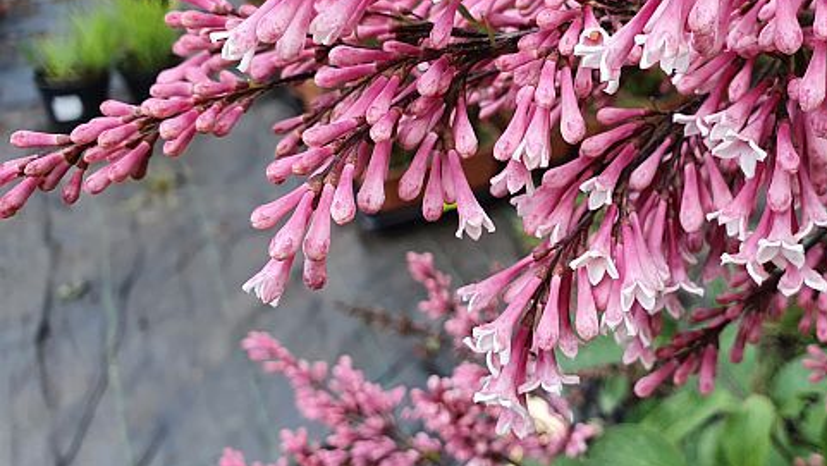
1. quick q: the black plastic pot seen at <73, 98> under 5.4 meters from the cam? (yes/no)
yes
2. quick q: the potted plant seen at <74, 69> under 1 meter from the cam? (yes/no)
no
3. quick q: the point at <250, 155> under 4 meters from the cam? (yes/no)
yes
4. quick q: the point at <698, 12> under 3 meters from the cam? (yes/no)
yes
5. quick q: the point at <35, 18> under 1.5 meters from the cam? (yes/no)
no
